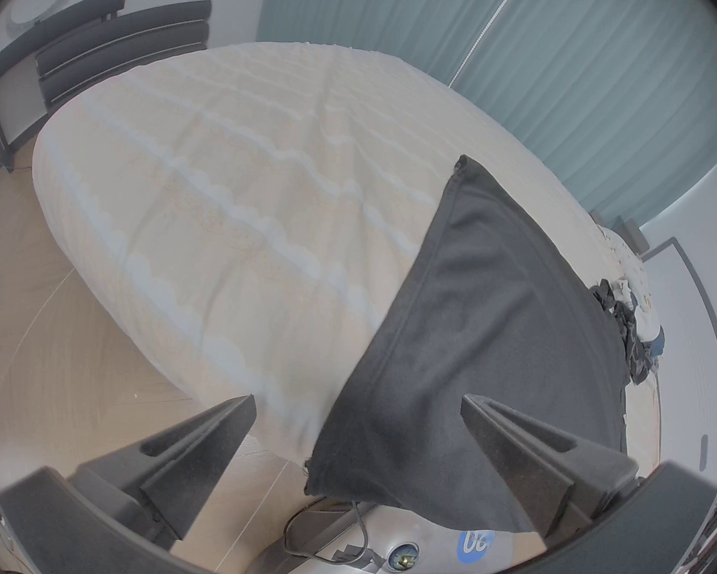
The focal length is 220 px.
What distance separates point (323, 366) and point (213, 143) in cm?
20.9

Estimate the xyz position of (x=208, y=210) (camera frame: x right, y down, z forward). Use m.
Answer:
(-0.103, -0.053, 0.133)

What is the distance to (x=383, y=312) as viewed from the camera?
14.5cm

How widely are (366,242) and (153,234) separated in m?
0.15

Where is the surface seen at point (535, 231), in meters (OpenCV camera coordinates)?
(0.290, -0.092, 0.307)

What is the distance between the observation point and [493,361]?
159mm

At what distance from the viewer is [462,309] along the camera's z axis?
170 millimetres

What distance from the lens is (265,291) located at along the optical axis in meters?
0.12

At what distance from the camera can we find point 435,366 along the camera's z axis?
13.9cm

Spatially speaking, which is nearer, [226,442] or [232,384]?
[226,442]

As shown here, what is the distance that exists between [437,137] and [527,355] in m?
0.36

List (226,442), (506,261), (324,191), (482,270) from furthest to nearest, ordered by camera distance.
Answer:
(506,261) > (482,270) > (324,191) > (226,442)

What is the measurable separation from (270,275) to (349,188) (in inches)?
4.14

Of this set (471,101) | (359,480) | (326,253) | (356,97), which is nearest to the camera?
(359,480)

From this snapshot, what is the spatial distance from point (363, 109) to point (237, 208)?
27.2 cm

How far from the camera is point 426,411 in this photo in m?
0.12

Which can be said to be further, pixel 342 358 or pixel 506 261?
pixel 506 261

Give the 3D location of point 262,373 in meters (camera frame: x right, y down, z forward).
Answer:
(-0.051, 0.046, 0.109)

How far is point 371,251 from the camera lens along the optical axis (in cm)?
16.3

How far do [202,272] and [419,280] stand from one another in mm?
147

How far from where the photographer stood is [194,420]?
0.06 meters

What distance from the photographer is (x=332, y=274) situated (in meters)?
0.14

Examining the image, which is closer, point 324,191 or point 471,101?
point 324,191
